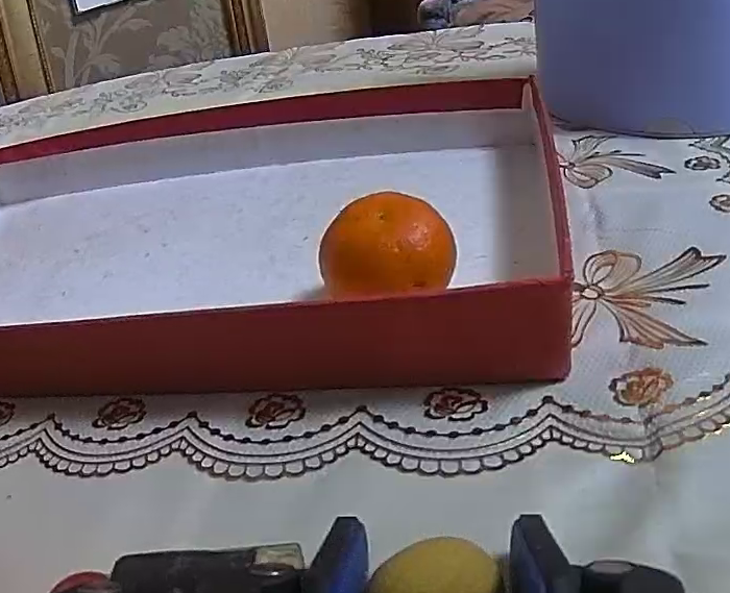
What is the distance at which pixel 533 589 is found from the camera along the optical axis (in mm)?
105

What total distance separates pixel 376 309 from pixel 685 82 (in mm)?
250

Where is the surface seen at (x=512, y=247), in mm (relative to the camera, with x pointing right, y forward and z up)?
(54, 285, 18)

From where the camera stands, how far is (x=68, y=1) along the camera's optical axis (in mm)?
967

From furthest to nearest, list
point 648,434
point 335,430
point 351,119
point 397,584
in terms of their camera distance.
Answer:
point 351,119 > point 335,430 > point 648,434 > point 397,584

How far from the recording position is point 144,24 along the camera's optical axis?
104.8cm

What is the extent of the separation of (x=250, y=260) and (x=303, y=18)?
40.30 inches

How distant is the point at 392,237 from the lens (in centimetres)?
23.9

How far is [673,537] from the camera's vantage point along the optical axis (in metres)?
0.160

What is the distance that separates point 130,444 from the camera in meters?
0.224

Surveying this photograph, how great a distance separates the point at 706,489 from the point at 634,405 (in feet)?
0.123

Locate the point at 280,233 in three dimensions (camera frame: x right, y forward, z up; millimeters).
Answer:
(-36, 325, 26)

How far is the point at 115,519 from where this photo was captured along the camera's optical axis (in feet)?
0.649

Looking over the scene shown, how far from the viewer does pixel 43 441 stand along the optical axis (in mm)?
232

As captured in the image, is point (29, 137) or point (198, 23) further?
point (198, 23)

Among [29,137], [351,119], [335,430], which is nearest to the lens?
[335,430]

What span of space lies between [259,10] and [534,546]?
114.7cm

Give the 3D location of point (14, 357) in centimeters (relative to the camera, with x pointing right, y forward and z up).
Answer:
(-11.6, 23.9, -1.9)

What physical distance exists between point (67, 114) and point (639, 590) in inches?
25.20

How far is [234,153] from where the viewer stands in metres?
0.396

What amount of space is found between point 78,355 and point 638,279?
187mm

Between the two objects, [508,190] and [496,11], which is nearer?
[508,190]

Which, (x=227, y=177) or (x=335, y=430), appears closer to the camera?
(x=335, y=430)
